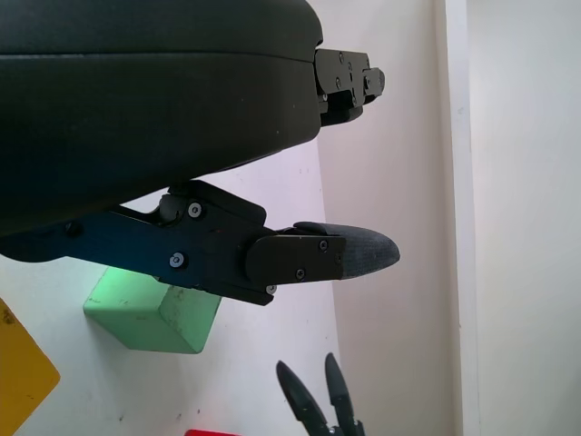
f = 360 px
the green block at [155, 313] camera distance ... 6.0 in
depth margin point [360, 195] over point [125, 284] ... 16.3 in
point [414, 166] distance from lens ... 21.5 in
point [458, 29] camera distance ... 17.7 in
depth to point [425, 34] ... 19.9 in
